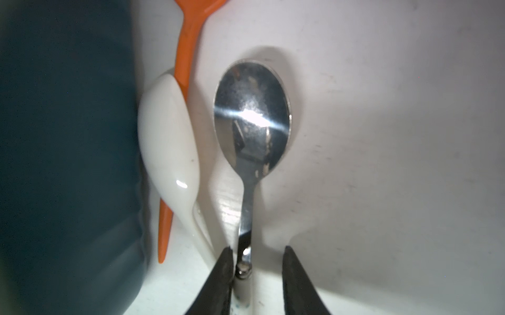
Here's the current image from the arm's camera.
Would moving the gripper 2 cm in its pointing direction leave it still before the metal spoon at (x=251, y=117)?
no
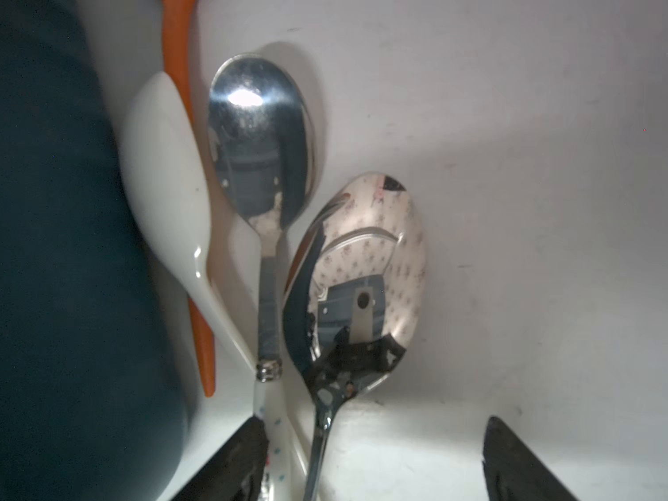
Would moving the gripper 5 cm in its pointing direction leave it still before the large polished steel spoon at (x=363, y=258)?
no
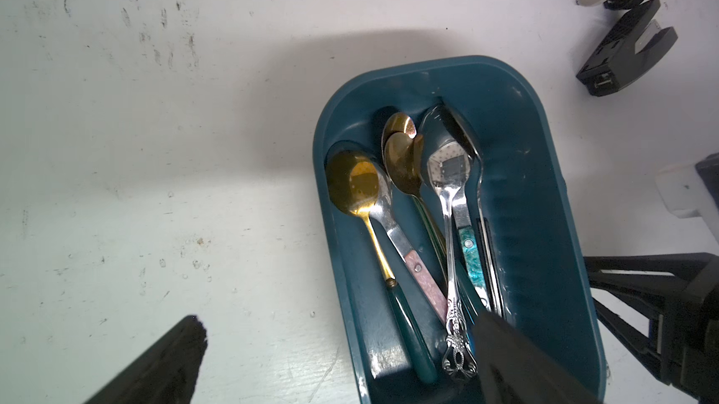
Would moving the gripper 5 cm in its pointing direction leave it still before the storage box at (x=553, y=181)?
yes
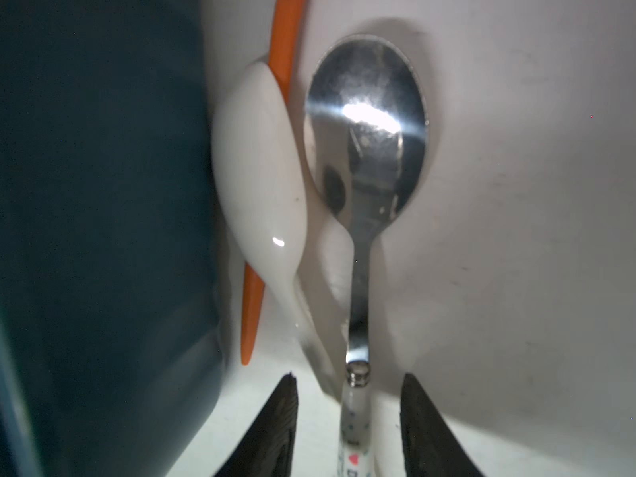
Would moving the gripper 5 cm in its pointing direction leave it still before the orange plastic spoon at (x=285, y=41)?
no
